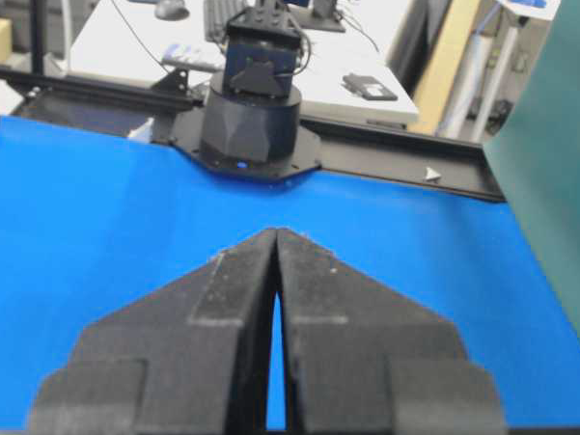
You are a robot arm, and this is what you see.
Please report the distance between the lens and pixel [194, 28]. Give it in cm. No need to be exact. 137 centimeters
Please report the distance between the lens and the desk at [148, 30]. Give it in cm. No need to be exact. 129 centimeters
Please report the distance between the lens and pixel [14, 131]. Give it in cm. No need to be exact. 76 centimeters
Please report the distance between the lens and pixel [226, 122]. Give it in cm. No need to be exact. 78 centimeters
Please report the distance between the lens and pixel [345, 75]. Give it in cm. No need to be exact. 130 centimeters
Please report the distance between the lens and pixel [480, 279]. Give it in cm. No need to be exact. 69 centimeters
